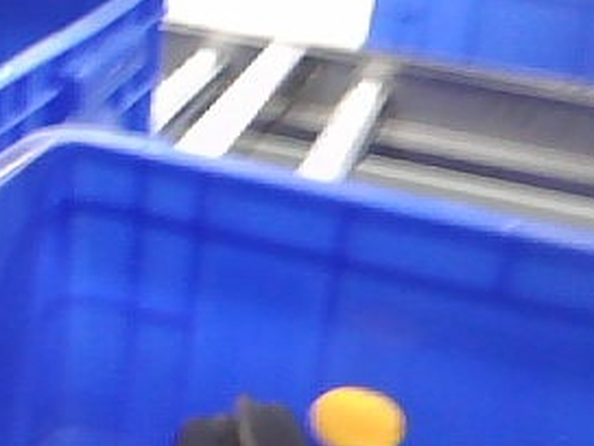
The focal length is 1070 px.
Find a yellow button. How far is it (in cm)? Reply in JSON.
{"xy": [357, 420], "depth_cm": 42.5}
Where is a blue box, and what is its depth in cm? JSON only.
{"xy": [444, 9], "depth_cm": 112.4}
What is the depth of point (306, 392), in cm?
46.8
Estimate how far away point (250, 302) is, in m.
0.46
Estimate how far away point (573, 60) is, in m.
1.10
